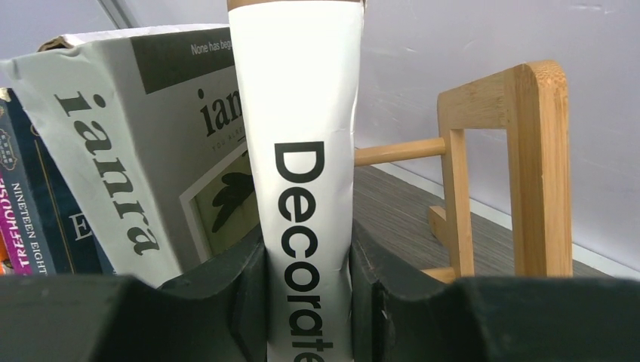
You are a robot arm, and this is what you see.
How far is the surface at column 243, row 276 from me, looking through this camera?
about 0.083 meters
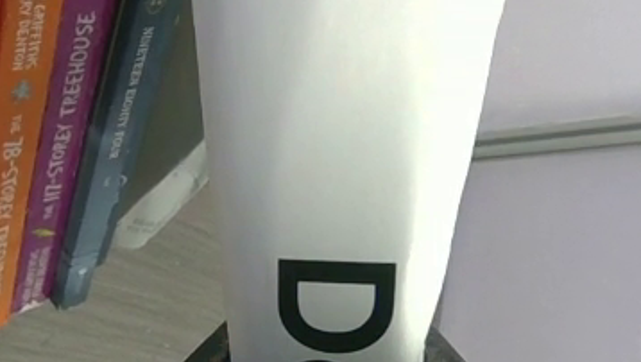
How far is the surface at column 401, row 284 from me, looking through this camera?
about 0.095 meters
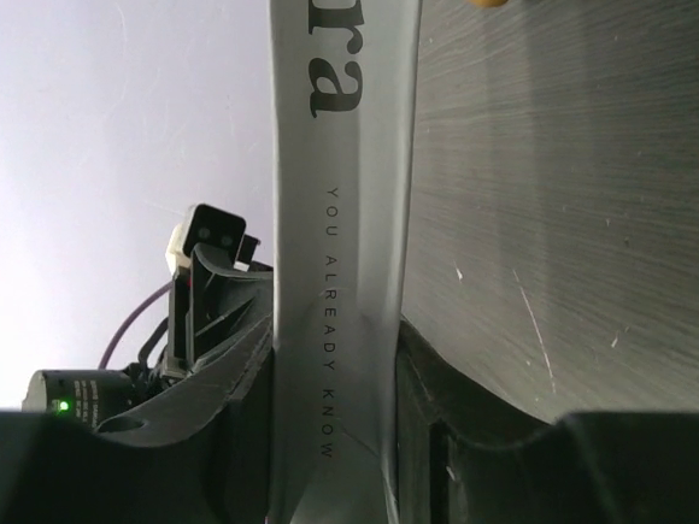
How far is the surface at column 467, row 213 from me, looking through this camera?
about 0.398 meters
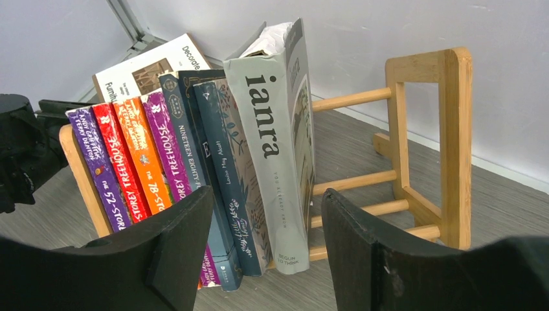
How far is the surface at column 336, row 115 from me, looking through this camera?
about 0.509 meters
